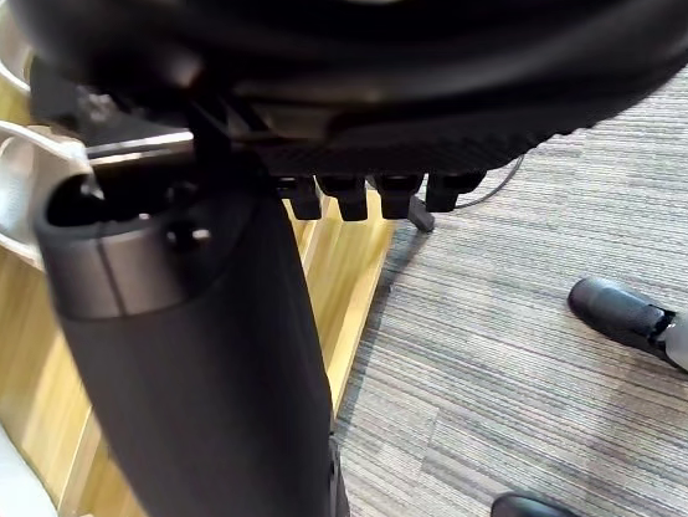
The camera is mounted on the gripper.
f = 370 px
- From where this photo was taken, how far away is the grey slipper located at <1, 180>? In millimeters, please. Answer in JSON.
- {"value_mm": 255}
- From where this photo was taken, how far away is the spot at <681, 244>? In millimeters, please. Answer in JSON.
- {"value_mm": 469}
- From where this photo was taken, how far away is the spot at <383, 404>? In millimeters, please. Answer in JSON.
- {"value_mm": 610}
- From where this photo was taken, how far away is the spot at <669, 142>? In millimeters, please. Answer in JSON.
- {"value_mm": 498}
- From where this photo was taken, how far away is the spot at <554, 146>? In millimeters, please. Answer in JSON.
- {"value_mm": 567}
